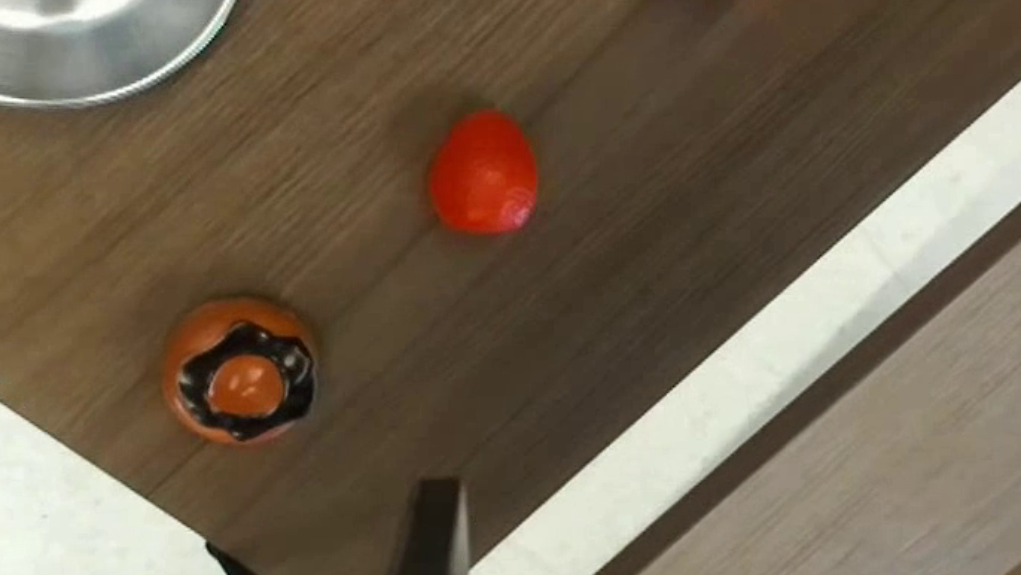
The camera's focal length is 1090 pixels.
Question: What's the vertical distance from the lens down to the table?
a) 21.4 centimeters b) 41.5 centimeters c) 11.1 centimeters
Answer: b

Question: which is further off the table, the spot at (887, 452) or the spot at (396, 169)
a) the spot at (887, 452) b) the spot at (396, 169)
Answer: a

